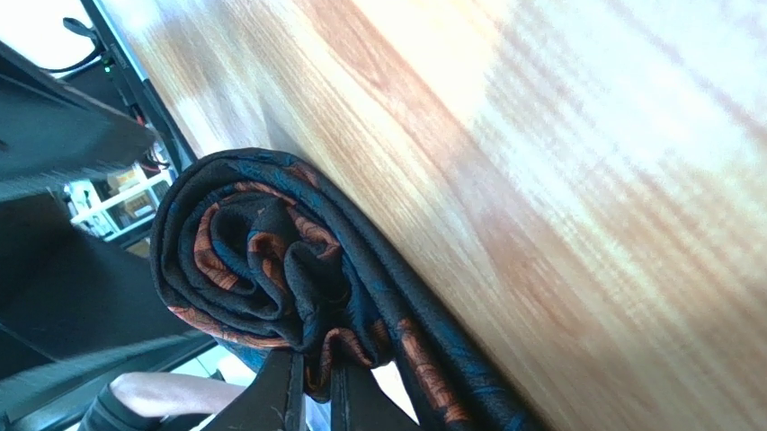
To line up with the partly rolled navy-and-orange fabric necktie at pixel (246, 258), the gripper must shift left.
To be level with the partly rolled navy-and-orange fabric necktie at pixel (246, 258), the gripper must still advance 1.2 cm.
